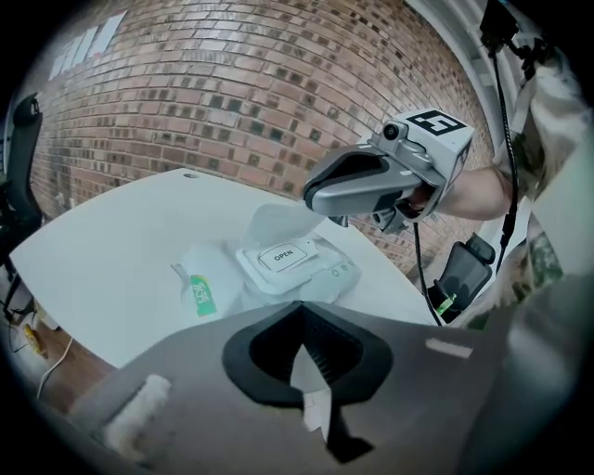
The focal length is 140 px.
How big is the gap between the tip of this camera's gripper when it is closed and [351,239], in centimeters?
38.6

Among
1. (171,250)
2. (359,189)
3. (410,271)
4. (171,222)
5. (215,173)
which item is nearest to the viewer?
(359,189)

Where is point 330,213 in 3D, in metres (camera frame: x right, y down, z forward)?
(0.027, -0.016, 0.111)

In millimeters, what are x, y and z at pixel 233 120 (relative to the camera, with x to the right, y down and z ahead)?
(-235, -412, 401)

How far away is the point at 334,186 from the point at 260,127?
512mm

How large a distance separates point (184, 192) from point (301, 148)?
1.412 feet

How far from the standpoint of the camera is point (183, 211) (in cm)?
22.3

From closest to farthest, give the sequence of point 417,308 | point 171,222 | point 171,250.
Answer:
1. point 171,250
2. point 171,222
3. point 417,308

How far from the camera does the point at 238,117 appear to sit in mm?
400

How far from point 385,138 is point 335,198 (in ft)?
0.341

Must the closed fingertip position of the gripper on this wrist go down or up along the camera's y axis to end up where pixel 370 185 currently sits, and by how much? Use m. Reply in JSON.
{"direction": "up", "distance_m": 0.091}

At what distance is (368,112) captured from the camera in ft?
1.480

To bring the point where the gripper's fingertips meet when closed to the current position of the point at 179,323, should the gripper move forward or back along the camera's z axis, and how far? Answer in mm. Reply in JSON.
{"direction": "back", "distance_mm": 22}

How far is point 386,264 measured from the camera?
0.384m

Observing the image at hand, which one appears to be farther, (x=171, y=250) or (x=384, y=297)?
(x=384, y=297)

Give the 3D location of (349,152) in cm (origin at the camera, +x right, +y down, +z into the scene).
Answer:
(5.7, -8.9, 13.7)

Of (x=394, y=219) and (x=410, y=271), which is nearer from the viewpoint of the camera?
(x=394, y=219)

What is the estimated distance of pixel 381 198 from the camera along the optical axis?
0.107 m

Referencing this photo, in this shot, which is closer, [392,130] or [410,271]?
[392,130]

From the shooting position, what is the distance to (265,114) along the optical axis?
41.4 centimetres

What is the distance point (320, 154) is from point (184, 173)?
52.2cm

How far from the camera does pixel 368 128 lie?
1.599 ft

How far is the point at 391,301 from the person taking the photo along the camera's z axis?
9.32 inches

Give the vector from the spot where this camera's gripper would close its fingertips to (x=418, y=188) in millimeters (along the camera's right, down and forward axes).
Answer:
(109, -97, -2)

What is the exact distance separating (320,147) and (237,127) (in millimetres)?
330

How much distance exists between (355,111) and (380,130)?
0.477 feet

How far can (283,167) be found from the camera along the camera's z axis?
52.5 cm
